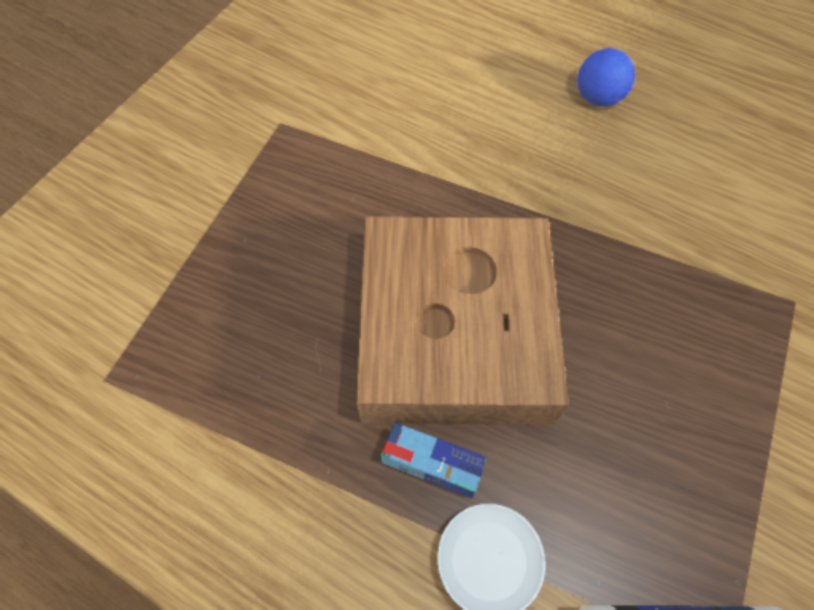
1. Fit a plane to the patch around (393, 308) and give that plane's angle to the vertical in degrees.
90
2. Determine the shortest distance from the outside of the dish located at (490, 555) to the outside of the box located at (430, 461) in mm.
7
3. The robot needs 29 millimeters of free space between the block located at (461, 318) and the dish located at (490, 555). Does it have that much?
Yep
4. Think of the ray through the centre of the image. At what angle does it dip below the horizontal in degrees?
64
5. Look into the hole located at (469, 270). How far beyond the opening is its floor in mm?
8
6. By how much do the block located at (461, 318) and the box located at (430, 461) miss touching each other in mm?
6
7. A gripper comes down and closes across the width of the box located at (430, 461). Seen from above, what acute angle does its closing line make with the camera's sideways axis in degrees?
69
